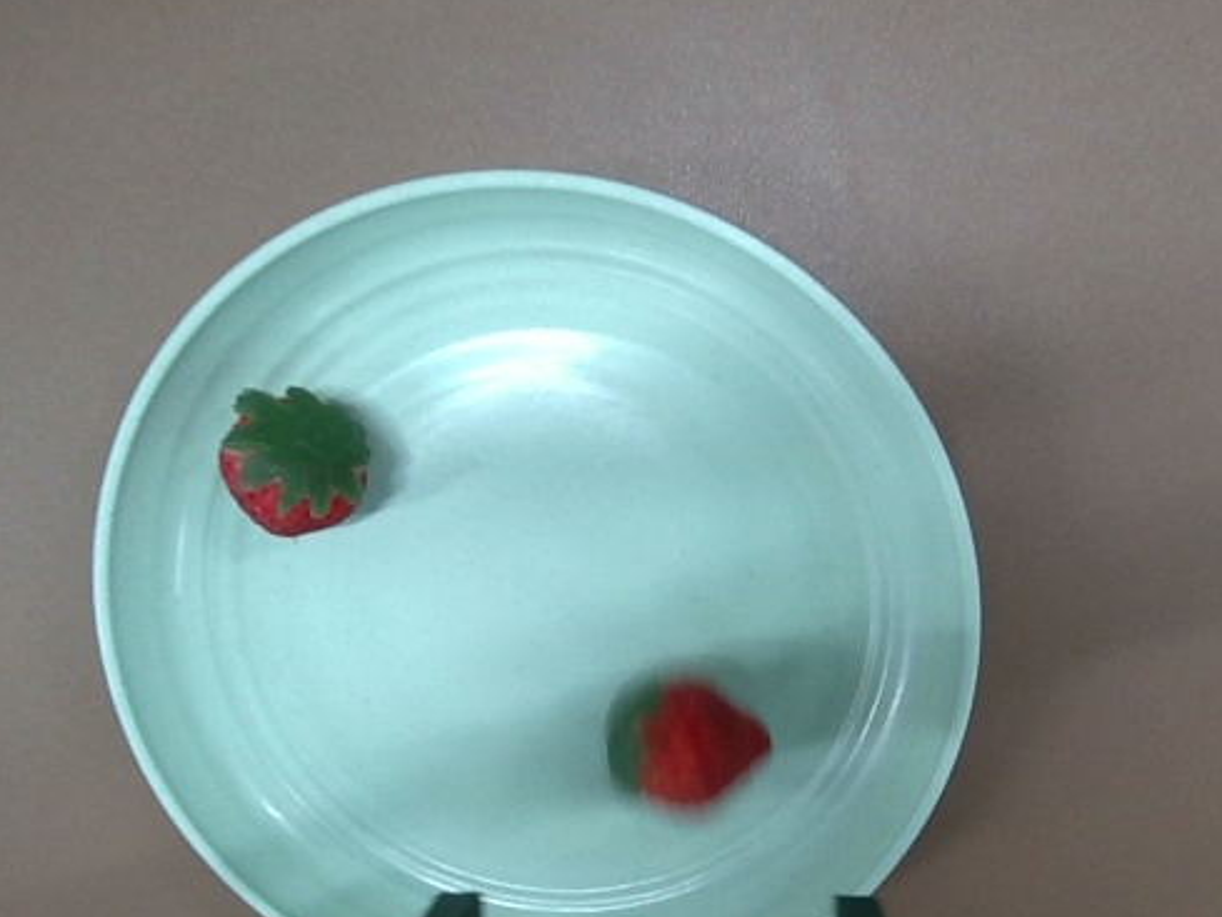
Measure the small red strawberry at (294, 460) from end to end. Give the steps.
Physical size ≈ 3.2 cm
Endpoints: (294, 388), (294, 535)
Size in pixels = 535 - 388 = 147 px
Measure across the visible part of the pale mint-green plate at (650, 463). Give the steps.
Physical size ≈ 19.5 cm
Endpoints: (109, 469), (966, 716)
Size in pixels = √((966 - 109)² + (716 - 469)²) = 892 px
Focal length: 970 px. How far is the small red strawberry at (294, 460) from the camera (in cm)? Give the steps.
Depth = focal length · physical size / size in pixels = 970 · 3.2 / 147 = 21.1 cm
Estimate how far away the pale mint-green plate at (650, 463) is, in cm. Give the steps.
Depth = focal length · physical size / size in pixels = 970 · 19.5 / 892 = 21.2 cm
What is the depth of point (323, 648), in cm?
23.8
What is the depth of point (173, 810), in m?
0.226
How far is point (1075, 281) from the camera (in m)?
0.220
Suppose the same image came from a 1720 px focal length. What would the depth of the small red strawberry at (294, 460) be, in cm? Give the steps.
Depth = focal length · physical size / size in pixels = 1720 · 3.2 / 147 = 37.4 cm
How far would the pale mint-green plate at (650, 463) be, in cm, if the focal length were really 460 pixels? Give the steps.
Depth = focal length · physical size / size in pixels = 460 · 19.5 / 892 = 10.1 cm
